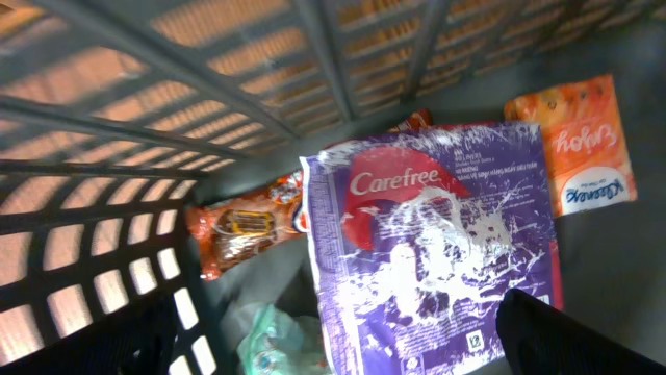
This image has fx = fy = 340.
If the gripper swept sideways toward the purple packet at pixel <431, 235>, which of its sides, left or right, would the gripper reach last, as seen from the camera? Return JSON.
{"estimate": "right"}

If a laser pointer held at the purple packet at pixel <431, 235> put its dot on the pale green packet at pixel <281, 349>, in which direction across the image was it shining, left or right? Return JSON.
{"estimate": "left"}

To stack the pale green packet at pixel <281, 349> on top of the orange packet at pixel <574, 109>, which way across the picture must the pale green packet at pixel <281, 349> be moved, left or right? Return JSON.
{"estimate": "right"}

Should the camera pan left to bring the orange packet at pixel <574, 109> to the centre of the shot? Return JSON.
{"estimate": "no"}

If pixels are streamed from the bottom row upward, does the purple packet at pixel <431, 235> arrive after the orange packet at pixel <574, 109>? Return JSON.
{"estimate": "no"}

